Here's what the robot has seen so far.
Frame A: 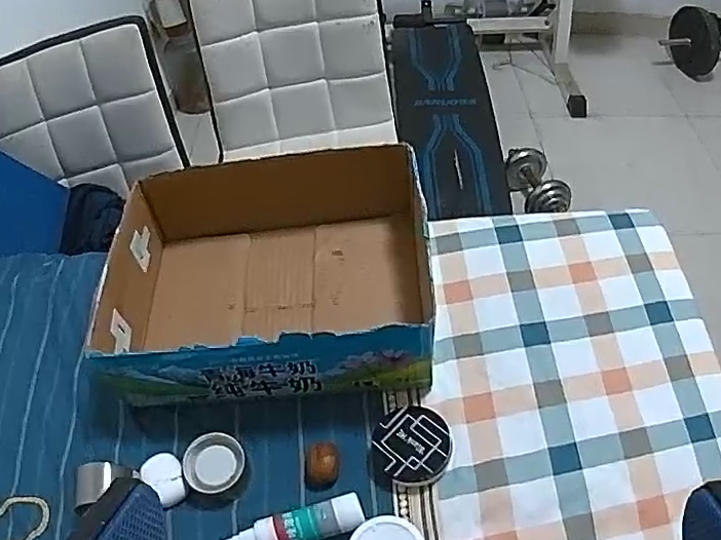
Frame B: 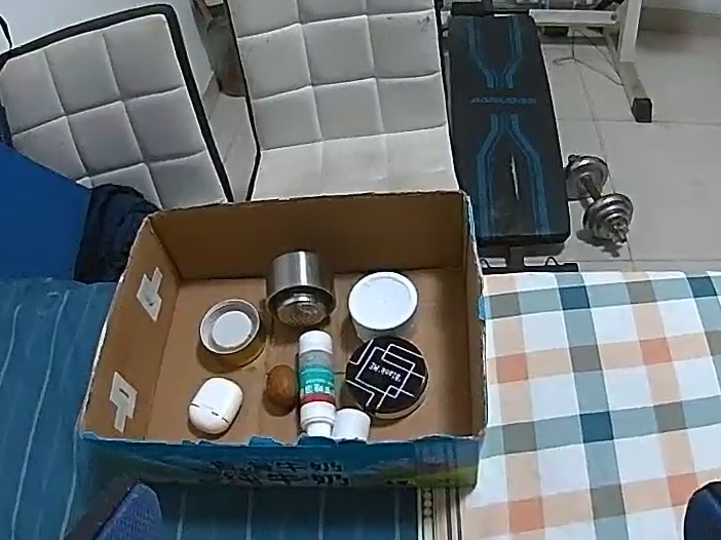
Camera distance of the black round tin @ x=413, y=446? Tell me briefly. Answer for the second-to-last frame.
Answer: The black round tin @ x=413, y=446 lies at roughly 558 mm from the camera.
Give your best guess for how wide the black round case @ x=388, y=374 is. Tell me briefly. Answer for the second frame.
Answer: The span of the black round case @ x=388, y=374 from edge to edge is 74 mm.
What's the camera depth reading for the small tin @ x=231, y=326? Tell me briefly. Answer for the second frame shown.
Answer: The small tin @ x=231, y=326 lies at roughly 608 mm from the camera.
